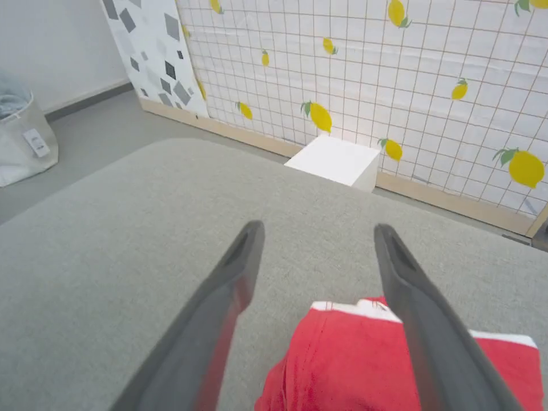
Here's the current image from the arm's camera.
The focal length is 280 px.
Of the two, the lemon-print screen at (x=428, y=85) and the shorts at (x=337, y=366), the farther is the lemon-print screen.
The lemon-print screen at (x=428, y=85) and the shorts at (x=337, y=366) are 706 mm apart.
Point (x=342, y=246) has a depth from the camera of 298 mm.
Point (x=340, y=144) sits 892 mm from the camera.
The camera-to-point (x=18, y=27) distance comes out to 1422 mm.
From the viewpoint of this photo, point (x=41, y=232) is 392 mm away.
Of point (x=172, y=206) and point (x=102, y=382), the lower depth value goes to point (x=102, y=382).
